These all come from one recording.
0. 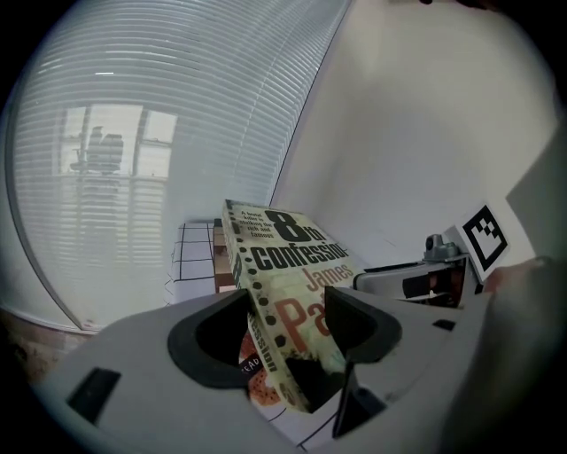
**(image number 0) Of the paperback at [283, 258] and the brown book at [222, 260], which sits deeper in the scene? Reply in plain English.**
The brown book, I'd say.

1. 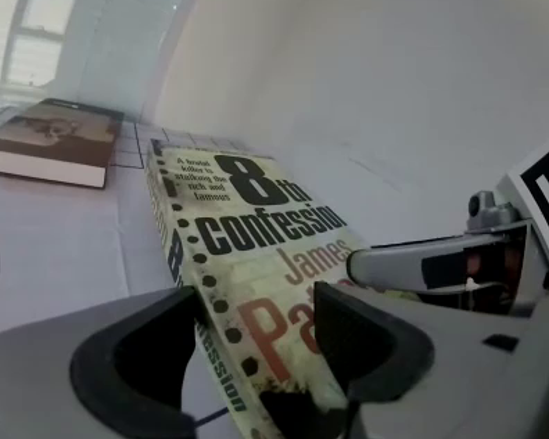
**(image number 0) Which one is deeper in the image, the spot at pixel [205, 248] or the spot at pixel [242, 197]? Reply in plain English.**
the spot at pixel [242, 197]

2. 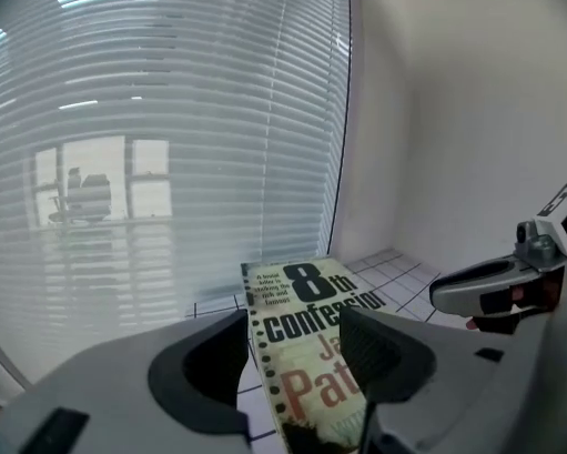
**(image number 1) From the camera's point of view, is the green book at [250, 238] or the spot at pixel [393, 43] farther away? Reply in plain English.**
The spot at pixel [393, 43] is the more distant one.

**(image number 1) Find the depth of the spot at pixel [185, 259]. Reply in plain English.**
I'd estimate 0.098 m.

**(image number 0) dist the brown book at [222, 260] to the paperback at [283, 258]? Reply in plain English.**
~0.177 m

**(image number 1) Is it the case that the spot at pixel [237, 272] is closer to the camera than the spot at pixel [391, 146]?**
Yes

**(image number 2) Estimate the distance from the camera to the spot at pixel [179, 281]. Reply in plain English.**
Depth: 0.265 m.

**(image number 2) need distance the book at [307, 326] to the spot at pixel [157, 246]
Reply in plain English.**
It's about 0.251 m.

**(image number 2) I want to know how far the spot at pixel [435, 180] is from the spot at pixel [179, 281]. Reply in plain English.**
About 0.668 m apart.

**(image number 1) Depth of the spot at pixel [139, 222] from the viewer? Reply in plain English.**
Somewhere near 0.191 m.

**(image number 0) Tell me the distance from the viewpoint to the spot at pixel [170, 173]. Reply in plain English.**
Close to 0.285 m.

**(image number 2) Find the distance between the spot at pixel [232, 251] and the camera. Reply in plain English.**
Its depth is about 0.298 m.

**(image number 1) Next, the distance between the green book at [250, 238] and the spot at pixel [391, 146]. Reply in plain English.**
Around 0.337 m, point to point.

